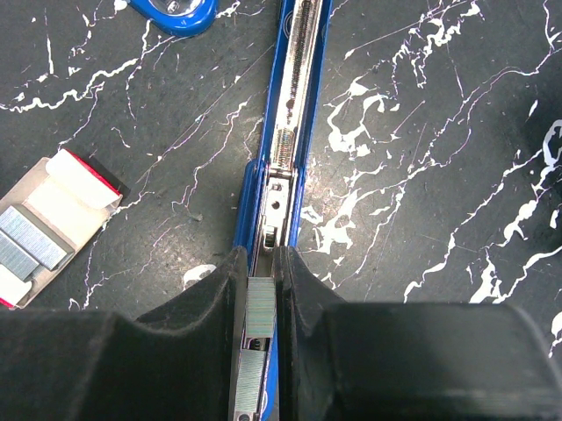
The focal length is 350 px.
Quick one: the point at (112, 388) or the point at (247, 52), which is farther out from the camera?

point at (247, 52)

How far off is the point at (96, 298) from whoever took this picture? Answer in cm. Just the number.

18.6

Give the depth of the point at (46, 43) relative to the camera. Answer in cm. Just the number.

17.3

What distance is the point at (75, 51) from the camera at? Answer in cm. Just the number.

17.5

What distance separates the point at (414, 249) from the camera? Answer in cm. Just the number.

20.3

